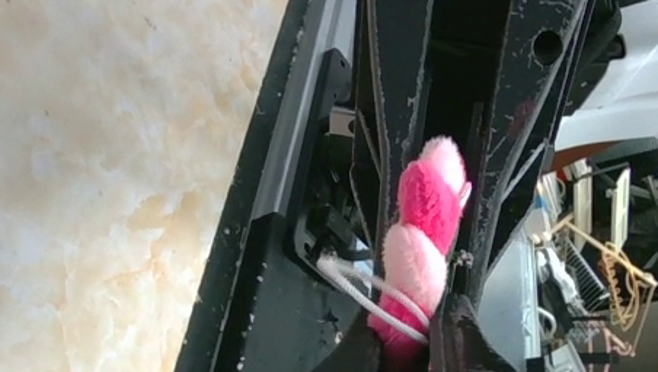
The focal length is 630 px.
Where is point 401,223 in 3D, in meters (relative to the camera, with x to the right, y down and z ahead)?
(0.015, 0.008, 0.130)

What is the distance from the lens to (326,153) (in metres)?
0.457

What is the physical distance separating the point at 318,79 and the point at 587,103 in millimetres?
212

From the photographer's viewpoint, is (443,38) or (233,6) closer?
(443,38)

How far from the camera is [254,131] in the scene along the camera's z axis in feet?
1.361

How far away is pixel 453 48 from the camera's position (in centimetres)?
18.1

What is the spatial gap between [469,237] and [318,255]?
0.266 m

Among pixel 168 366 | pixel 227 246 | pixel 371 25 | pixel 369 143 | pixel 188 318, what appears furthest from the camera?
pixel 227 246

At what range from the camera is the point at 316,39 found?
1.667 feet

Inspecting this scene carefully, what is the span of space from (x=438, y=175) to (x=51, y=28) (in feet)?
0.760

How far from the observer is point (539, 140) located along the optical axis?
0.642 ft

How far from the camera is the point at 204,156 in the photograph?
36.6 centimetres

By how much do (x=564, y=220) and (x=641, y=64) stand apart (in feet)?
10.747

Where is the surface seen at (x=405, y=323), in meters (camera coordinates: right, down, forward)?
(0.015, 0.027, 0.120)

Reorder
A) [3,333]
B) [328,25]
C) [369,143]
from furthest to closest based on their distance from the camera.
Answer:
[328,25] → [3,333] → [369,143]

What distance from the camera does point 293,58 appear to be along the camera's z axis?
479 millimetres

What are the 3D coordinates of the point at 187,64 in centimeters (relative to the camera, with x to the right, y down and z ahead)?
(-7.8, -6.8, 37.4)

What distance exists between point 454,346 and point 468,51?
99mm

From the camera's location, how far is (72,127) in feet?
0.968

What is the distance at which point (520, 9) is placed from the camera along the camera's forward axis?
162 millimetres

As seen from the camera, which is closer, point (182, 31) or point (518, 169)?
point (518, 169)

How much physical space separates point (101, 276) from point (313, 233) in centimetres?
16.0

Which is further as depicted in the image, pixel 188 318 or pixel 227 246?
pixel 227 246
